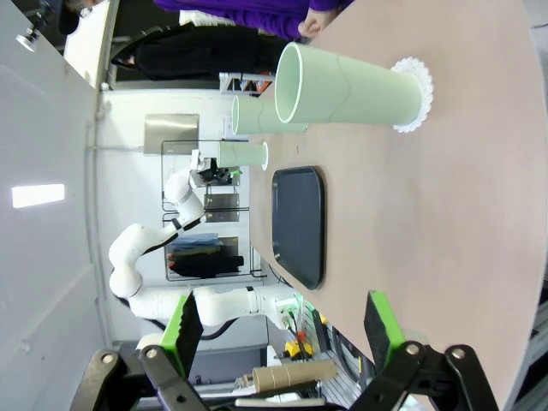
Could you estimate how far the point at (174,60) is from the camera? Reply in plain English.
The point at (174,60) sits 211.7 cm from the camera.
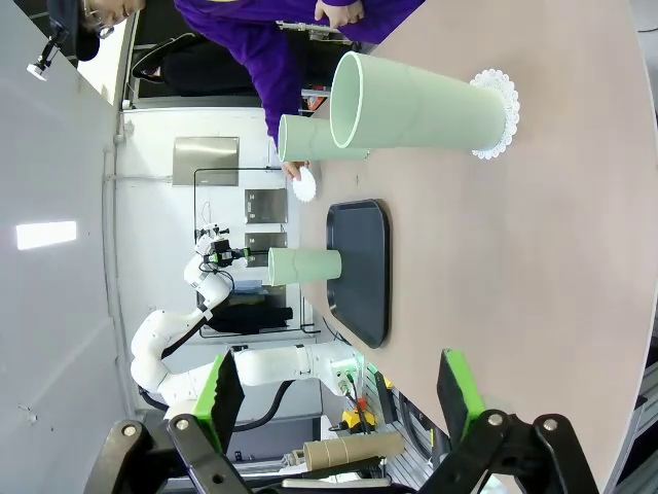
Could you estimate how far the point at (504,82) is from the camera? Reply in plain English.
The point at (504,82) sits 31.7 cm from the camera.
